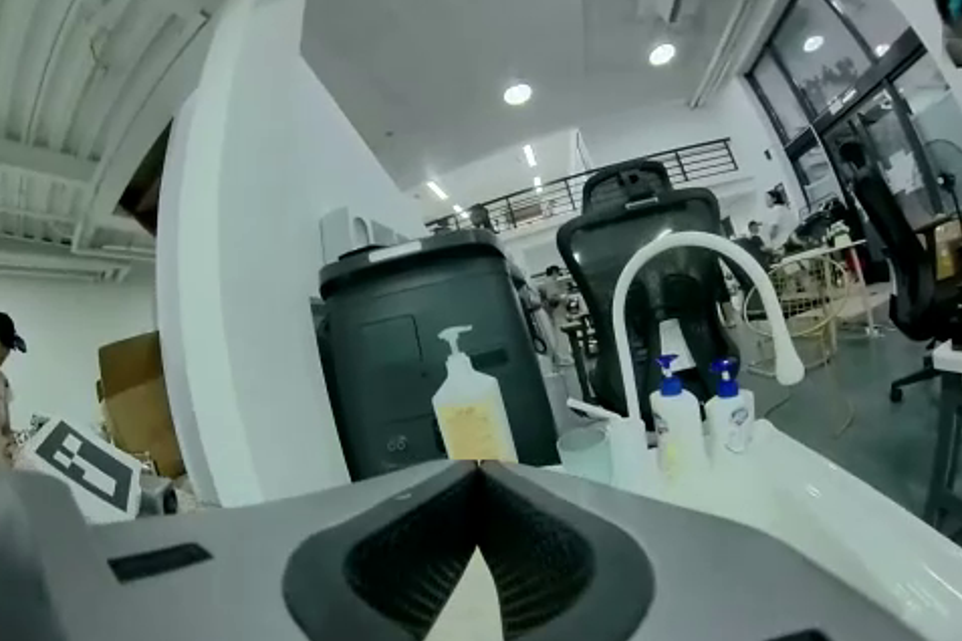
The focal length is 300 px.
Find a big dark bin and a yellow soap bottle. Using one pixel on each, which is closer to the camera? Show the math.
Big dark bin: at (418, 343), depth: about 72.9 cm
Yellow soap bottle: at (472, 402), depth: about 42.4 cm
Depths: 42.4 < 72.9
Closer: yellow soap bottle
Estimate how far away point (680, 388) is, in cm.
36.6
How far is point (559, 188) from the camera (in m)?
5.97
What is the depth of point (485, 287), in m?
0.76
